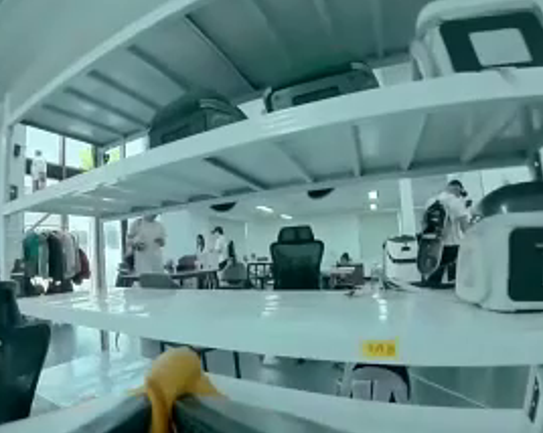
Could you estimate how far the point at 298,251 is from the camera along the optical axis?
285.9 cm

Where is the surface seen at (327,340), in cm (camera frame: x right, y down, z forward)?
(11.0, 22.4, 55.2)

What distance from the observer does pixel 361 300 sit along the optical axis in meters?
0.872

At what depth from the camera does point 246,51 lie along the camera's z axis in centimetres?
101.4

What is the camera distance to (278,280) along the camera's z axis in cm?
279.3

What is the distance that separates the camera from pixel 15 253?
3357 millimetres

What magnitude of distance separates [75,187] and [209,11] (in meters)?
0.655

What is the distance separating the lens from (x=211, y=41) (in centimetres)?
92.1

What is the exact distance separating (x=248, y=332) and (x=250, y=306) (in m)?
0.264

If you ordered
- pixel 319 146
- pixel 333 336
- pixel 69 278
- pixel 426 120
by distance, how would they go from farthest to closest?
pixel 69 278 → pixel 319 146 → pixel 426 120 → pixel 333 336

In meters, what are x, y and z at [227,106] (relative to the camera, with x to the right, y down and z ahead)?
(-0.122, -0.342, 0.930)

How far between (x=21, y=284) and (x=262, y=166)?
437.1 centimetres

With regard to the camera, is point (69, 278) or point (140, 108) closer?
point (140, 108)

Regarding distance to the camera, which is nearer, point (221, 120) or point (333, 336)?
point (333, 336)

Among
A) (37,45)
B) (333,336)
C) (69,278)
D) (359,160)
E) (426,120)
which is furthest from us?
(69,278)

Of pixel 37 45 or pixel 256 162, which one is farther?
pixel 37 45

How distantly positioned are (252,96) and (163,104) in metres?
0.390

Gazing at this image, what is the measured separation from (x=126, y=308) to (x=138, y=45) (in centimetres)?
84.5

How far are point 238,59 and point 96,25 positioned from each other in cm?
136.8

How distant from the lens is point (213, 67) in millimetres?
1071

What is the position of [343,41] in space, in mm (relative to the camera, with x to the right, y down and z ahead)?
(267, -589, 1023)

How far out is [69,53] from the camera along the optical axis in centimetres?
175.8

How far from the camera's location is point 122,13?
5.158 ft
